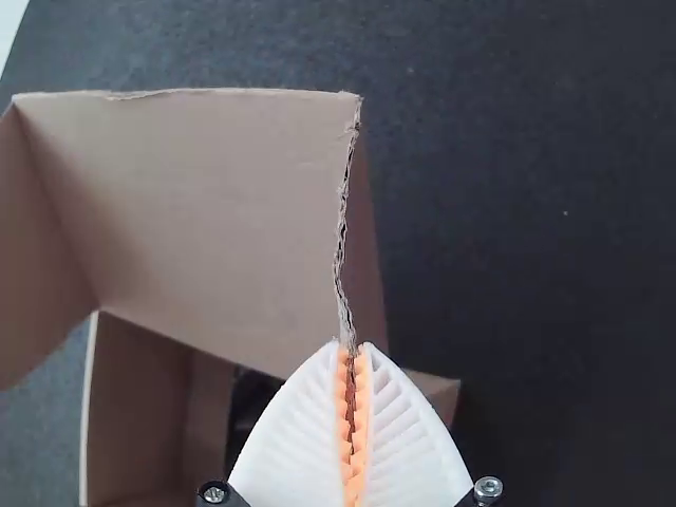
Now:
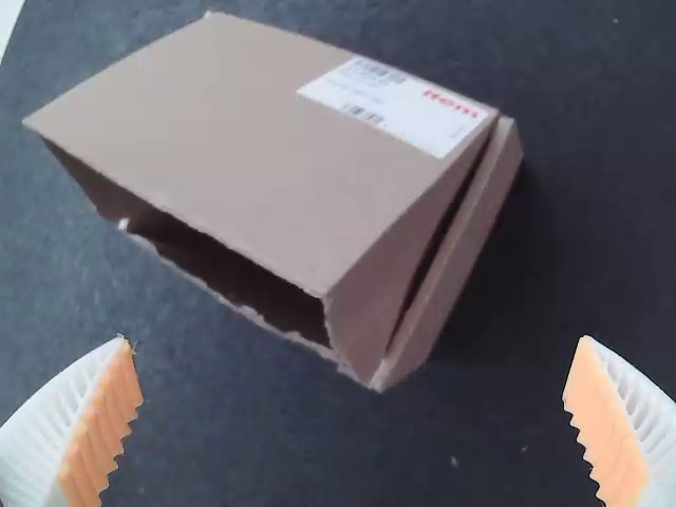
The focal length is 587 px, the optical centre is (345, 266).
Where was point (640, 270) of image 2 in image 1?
[608, 485]
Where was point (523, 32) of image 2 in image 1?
[467, 230]
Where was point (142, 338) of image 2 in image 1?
out of view
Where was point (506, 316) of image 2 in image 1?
out of view
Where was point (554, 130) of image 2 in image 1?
[507, 350]
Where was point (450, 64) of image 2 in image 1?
[386, 282]
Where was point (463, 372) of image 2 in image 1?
out of view
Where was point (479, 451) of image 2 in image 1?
out of view
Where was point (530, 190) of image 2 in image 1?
[484, 420]
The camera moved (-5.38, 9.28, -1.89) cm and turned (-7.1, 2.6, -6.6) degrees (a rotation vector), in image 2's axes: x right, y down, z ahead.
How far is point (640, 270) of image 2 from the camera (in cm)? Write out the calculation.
Same point in image 1: (608, 485)
Lens distortion: too large to triangulate
Depth: about 29.0 cm
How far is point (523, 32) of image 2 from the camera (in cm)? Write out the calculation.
Same point in image 1: (467, 230)
Lens distortion: too large to triangulate
Depth: about 30.9 cm
